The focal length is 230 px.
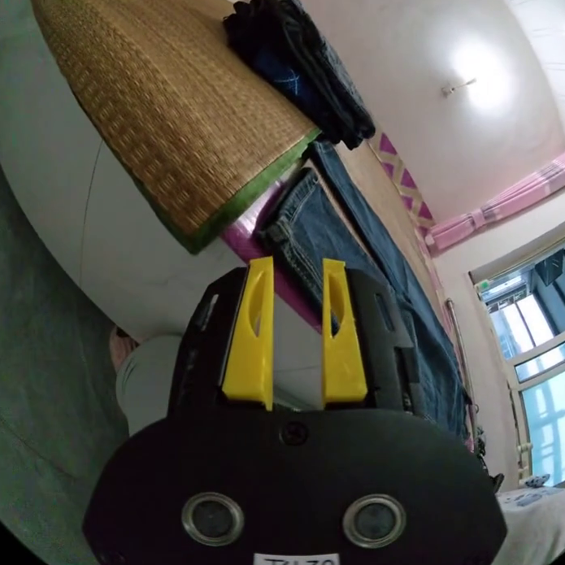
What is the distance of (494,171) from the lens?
165.3 cm

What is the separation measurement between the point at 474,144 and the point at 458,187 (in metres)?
0.548

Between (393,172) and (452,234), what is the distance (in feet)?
3.217

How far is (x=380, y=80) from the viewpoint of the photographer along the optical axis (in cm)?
153.7

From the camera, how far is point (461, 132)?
5.171 feet

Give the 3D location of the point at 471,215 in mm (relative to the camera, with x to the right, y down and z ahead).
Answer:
(2063, -686, 1886)

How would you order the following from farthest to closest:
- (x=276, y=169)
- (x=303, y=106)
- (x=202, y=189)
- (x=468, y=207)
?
1. (x=468, y=207)
2. (x=303, y=106)
3. (x=276, y=169)
4. (x=202, y=189)

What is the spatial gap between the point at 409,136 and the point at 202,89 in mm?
2487

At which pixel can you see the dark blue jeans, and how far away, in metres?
(334,236), 0.336 metres

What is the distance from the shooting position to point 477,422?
3.506ft

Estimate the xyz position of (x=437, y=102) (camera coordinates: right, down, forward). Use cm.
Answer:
(155.2, -179.5, 148.9)

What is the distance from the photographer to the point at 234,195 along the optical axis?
232 millimetres

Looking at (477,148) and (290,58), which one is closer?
(290,58)

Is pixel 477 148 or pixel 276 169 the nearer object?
pixel 276 169

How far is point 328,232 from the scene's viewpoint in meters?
0.325

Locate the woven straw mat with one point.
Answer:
(151, 80)

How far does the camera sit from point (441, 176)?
6.473 ft

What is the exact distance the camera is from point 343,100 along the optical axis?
0.445 metres

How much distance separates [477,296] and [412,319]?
1860 mm
